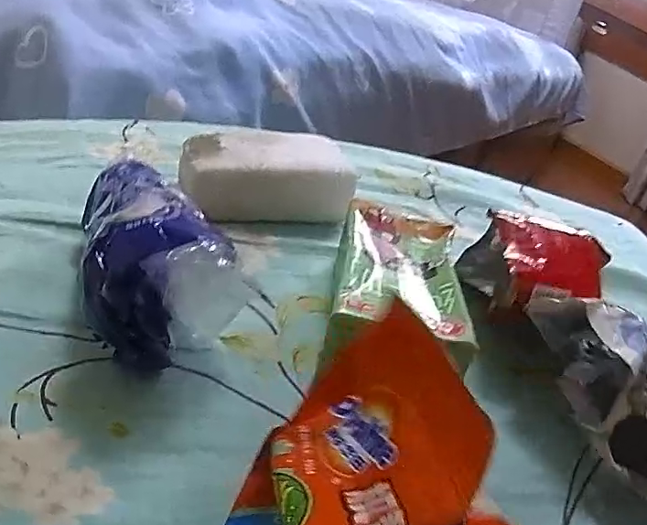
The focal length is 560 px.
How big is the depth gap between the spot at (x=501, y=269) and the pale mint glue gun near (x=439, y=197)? I can't spot any pale mint glue gun.
